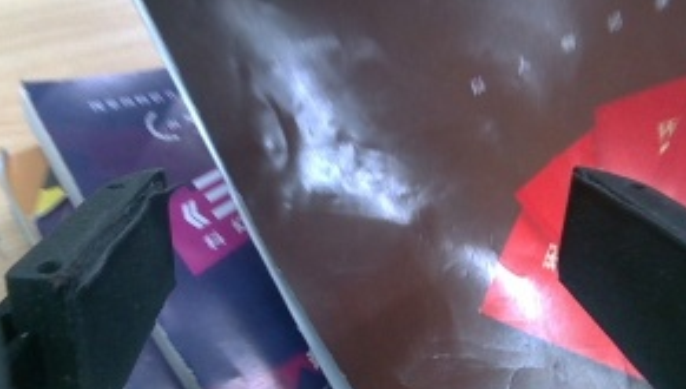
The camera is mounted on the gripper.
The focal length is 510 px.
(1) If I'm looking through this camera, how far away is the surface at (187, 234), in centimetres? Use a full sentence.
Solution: From where the picture was taken, the surface at (187, 234) is about 14.2 centimetres away.
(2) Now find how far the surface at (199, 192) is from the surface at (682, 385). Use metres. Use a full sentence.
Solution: The distance of the surface at (682, 385) from the surface at (199, 192) is about 0.123 metres.
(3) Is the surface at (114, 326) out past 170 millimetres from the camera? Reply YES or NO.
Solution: NO
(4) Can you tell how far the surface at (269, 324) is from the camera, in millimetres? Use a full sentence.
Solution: The surface at (269, 324) is at a depth of 134 millimetres.
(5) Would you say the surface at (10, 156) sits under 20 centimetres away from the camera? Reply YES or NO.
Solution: YES
